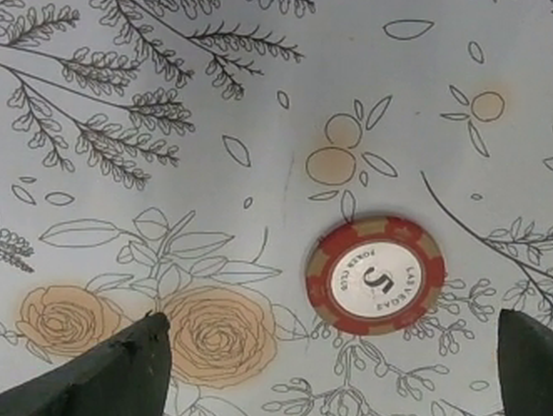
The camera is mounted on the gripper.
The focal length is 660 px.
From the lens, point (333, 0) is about 5.9 inches away.
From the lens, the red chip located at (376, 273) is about 7.2 inches away.
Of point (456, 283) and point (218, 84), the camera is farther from point (456, 283).
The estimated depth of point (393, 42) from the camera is 6.1 inches.
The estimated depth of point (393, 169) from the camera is 6.7 inches.
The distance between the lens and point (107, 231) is 7.0 inches.
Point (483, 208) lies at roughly 6.9 inches from the camera.
